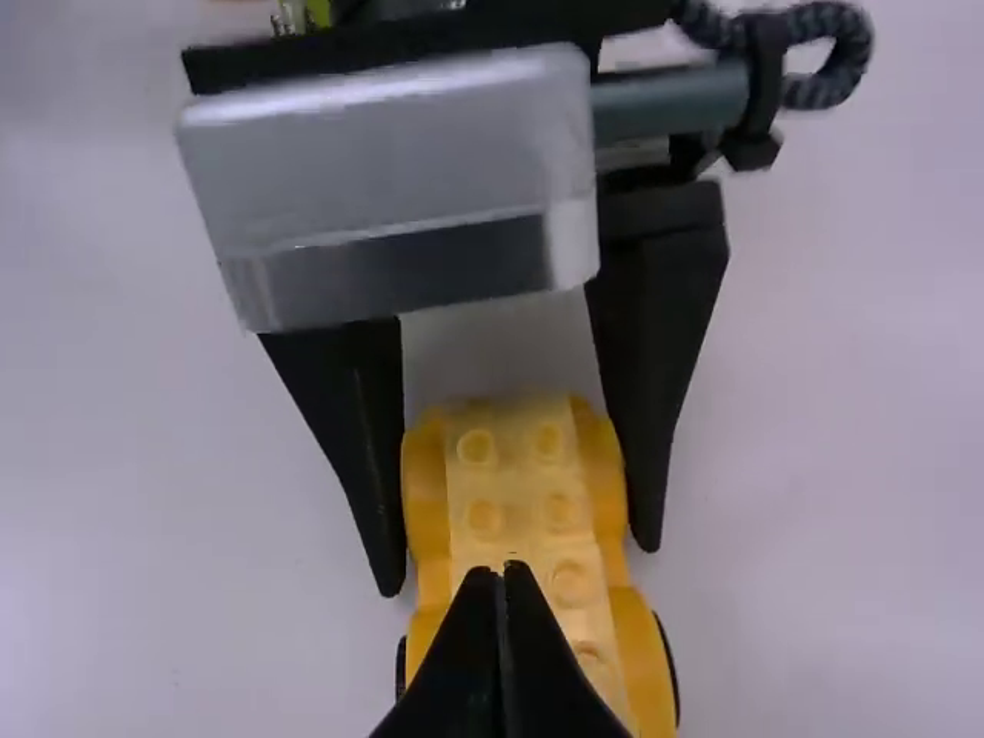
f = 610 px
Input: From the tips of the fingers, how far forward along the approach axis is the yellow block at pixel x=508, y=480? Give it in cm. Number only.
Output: 4.4
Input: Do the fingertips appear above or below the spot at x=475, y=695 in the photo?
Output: above
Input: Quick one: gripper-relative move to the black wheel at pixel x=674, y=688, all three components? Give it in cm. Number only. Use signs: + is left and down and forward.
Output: [-3.8, 4.3, 1.6]
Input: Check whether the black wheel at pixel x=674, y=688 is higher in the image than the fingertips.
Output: no
